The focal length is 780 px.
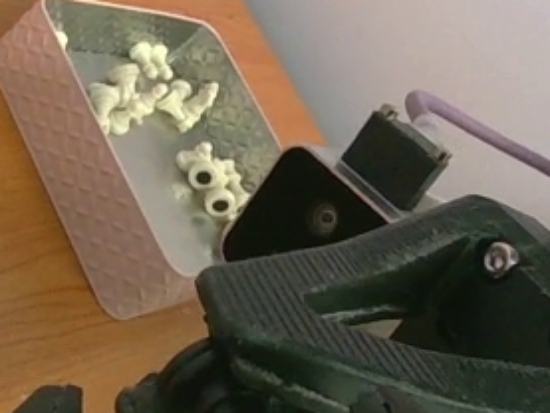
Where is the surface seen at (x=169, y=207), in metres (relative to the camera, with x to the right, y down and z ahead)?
(-0.065, 0.000, 0.476)

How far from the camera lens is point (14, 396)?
0.32 meters

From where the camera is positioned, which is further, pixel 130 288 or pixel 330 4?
pixel 330 4

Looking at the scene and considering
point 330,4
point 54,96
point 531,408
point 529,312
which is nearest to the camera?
point 531,408

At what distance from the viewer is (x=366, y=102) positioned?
77.9 cm

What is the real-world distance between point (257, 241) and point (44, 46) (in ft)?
0.77

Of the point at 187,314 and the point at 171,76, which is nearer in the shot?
the point at 187,314

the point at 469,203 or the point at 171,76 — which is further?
the point at 171,76

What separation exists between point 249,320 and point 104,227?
288 millimetres

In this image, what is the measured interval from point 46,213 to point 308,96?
459 mm

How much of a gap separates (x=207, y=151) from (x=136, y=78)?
0.07 metres

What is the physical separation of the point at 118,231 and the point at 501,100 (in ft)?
1.50

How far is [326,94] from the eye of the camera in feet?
2.62

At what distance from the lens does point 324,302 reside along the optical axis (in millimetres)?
120

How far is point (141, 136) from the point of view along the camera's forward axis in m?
0.49

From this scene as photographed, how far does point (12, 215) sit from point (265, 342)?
0.972 ft

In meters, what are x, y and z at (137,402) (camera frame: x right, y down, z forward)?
(-0.020, 0.028, 0.112)

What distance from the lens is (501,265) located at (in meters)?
0.14

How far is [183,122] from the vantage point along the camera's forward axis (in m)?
0.52

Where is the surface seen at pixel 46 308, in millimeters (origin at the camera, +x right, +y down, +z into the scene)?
(-107, 48, 359)

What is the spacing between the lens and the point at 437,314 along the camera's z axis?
0.492ft

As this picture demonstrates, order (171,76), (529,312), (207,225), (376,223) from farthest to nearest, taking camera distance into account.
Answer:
1. (171,76)
2. (207,225)
3. (376,223)
4. (529,312)

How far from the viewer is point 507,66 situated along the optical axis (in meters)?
0.72
